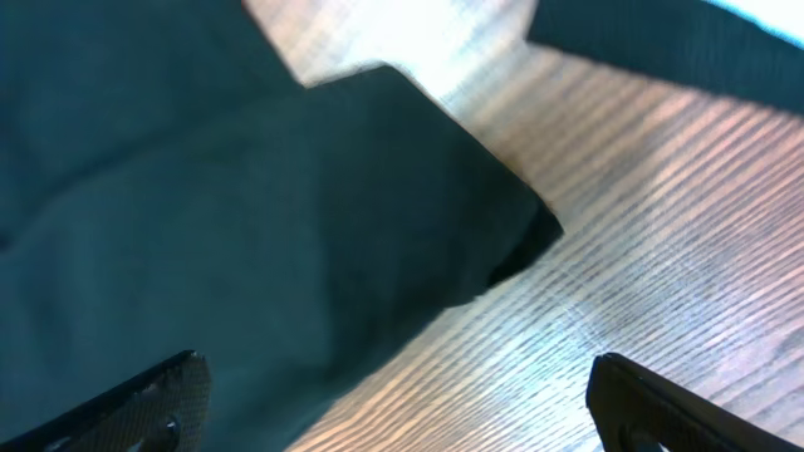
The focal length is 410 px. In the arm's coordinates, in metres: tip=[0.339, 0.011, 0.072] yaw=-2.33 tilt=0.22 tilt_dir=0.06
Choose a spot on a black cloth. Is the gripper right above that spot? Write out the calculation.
Black cloth: pixel (680, 42)
Going straight down, the gripper lands at: (430, 256)
Error right in the picture: about 0.081 m
Error up in the picture: about 0.081 m
Picture right, in the arm's axes = (cos(yaw), sin(yaw)) = (cos(-2.33), sin(-2.33)) = (-0.688, -0.725)
Picture up, in the arm's axes = (-sin(yaw), cos(yaw)) = (0.725, -0.688)
Move = error right * picture right + error up * picture up = 0.081 * (-0.688, -0.725) + 0.081 * (0.725, -0.688) = (0.003, -0.114) m
New position = tip + move = (0.339, 0.011) + (0.003, -0.114) = (0.342, -0.103) m
Distance to move = sqrt(0.003^2 + (-0.114)^2) = 0.114 m
Lined up (within 0.02 m)? 0.114 >= 0.02, so no
